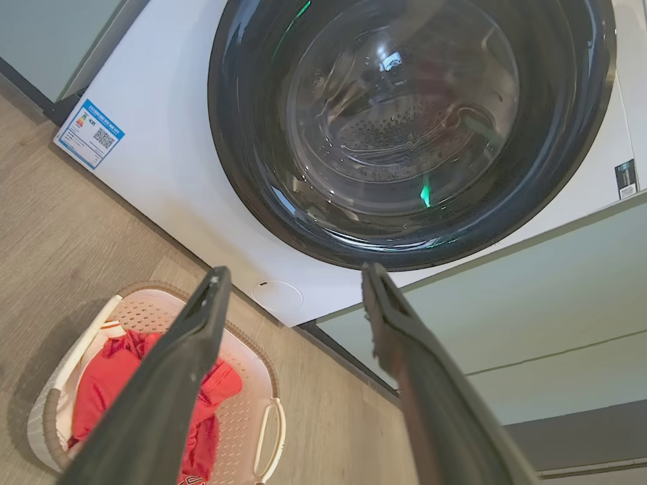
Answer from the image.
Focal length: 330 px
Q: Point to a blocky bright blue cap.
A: Can't see any blocky bright blue cap.
